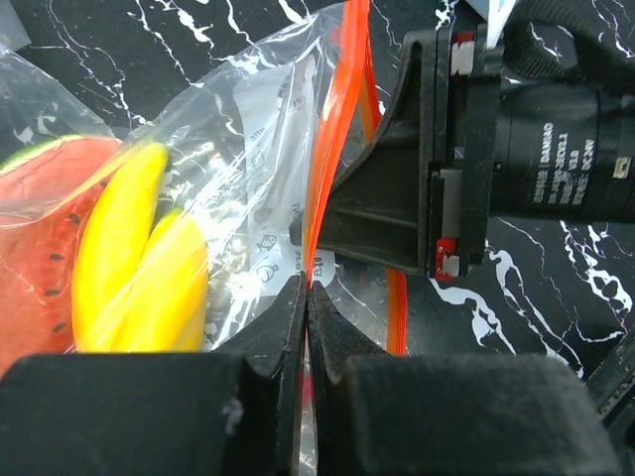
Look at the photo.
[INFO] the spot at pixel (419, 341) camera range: 24.8 cm
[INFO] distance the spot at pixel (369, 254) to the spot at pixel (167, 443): 16.9 cm
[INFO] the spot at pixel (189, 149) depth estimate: 24.4 cm
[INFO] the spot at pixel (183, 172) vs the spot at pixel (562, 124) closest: The spot at pixel (562, 124)
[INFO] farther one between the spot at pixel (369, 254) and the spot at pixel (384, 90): The spot at pixel (384, 90)
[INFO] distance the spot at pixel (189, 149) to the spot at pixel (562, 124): 19.8 cm
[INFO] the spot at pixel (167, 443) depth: 2.9 cm
